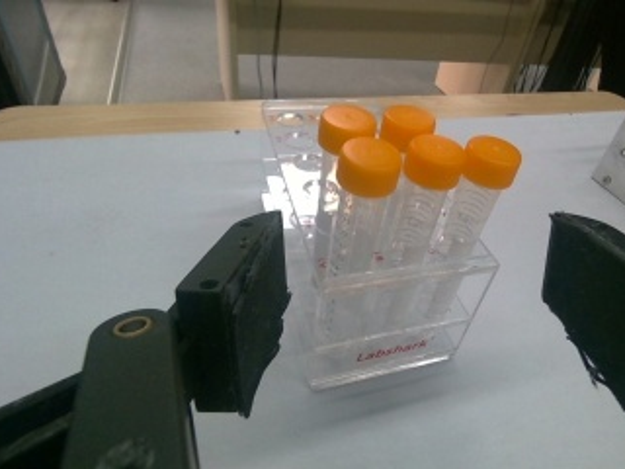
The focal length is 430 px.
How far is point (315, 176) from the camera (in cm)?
21.3
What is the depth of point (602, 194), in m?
0.386
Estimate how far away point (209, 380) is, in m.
0.072
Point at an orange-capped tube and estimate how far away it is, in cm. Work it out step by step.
Position in the image: (409, 122)
Edges: (381, 128), (434, 128)
Size in the image = 434 − 381 = 53 px
Physical size ≈ 2.0 cm
Distance = focal length × physical size ÷ size in the image = 430 × 2.0 ÷ 53 = 16.2 cm
